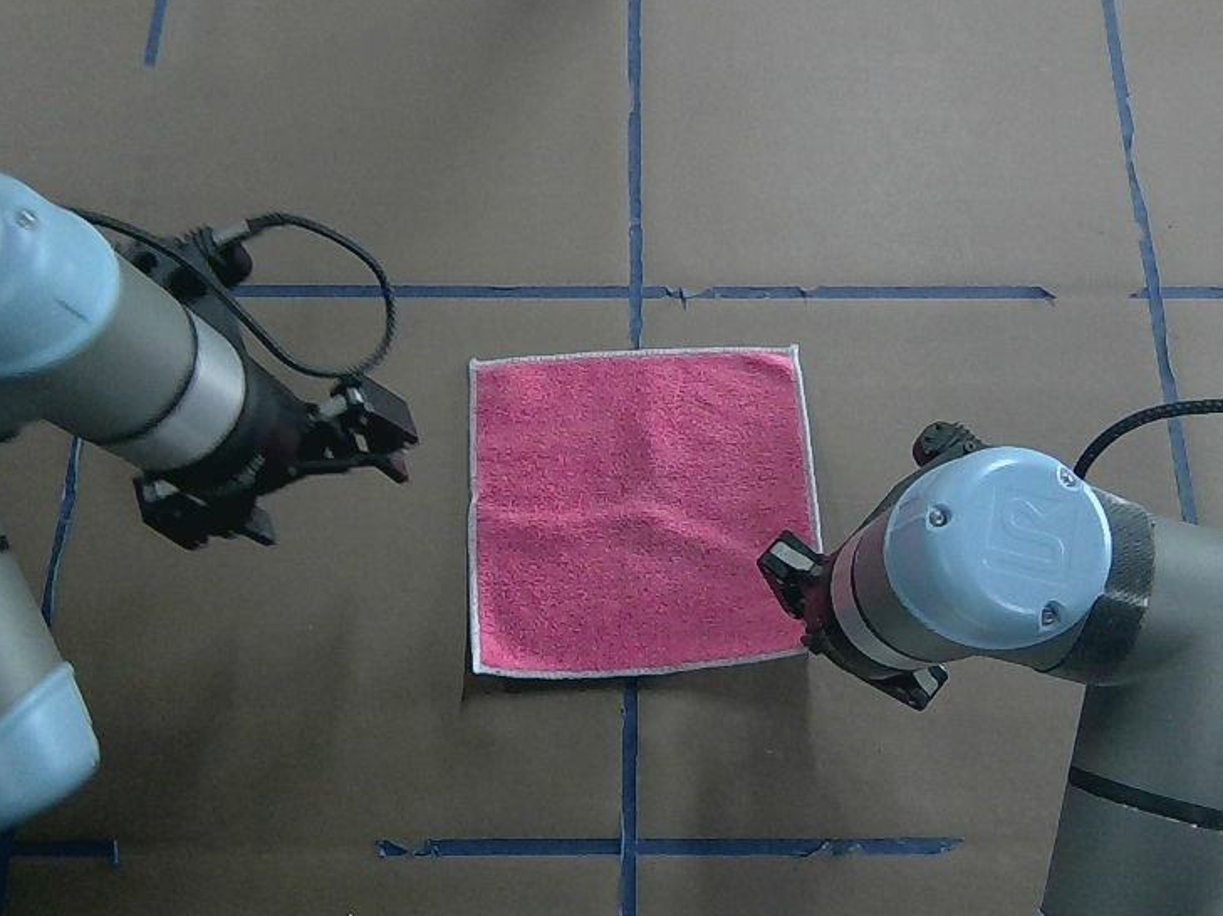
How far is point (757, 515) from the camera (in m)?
0.829
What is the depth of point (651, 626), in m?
0.802
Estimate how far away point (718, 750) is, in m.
0.781
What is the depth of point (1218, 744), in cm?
45.7
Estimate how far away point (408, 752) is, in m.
0.775
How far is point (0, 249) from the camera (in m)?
0.431
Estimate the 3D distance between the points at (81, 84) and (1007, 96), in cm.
76.1
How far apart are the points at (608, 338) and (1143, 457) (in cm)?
40.1
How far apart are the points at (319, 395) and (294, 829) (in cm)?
30.4
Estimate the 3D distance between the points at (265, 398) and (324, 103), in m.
0.453
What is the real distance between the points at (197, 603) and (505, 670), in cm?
22.2
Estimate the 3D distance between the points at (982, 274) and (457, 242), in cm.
40.6
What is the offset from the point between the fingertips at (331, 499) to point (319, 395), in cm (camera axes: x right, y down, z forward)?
-4.6, -6.9, 13.2
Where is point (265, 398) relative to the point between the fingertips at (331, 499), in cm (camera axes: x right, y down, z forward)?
0.8, -5.9, -14.5
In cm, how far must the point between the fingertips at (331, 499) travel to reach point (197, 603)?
15.9
